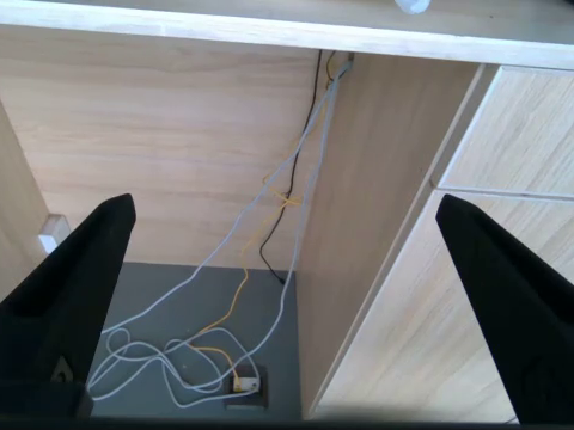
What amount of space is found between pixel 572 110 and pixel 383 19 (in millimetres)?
171

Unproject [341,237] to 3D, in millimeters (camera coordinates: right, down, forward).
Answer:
(100, 42, 736)

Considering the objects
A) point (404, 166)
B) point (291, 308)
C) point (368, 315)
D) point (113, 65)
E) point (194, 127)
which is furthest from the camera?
point (291, 308)

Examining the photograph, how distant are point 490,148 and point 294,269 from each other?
38.94 inches

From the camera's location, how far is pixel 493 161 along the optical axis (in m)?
0.37

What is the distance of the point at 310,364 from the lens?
96.9 cm

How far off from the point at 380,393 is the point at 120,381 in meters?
0.70

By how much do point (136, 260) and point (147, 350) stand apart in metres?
0.31

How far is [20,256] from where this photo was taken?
99.3 cm

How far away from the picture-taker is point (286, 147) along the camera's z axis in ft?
3.22

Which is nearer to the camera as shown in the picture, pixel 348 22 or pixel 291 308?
pixel 348 22

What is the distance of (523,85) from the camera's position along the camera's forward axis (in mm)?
317

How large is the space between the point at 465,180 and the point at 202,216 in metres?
0.87

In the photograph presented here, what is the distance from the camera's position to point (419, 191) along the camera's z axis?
0.43 metres

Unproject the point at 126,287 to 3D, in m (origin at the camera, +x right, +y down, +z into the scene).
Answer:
(-0.506, 0.231, 1.243)

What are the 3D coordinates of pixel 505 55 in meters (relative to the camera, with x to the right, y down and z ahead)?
(0.155, -0.113, 0.297)

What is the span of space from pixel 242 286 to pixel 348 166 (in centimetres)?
68.0

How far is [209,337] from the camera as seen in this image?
3.801ft

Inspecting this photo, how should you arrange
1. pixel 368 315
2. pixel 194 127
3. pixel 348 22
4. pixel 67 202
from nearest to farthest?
pixel 348 22 < pixel 368 315 < pixel 194 127 < pixel 67 202

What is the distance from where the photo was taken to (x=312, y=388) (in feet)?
3.06

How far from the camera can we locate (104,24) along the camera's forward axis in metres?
0.27

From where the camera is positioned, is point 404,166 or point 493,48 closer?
point 493,48

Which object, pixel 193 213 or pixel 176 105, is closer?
pixel 176 105
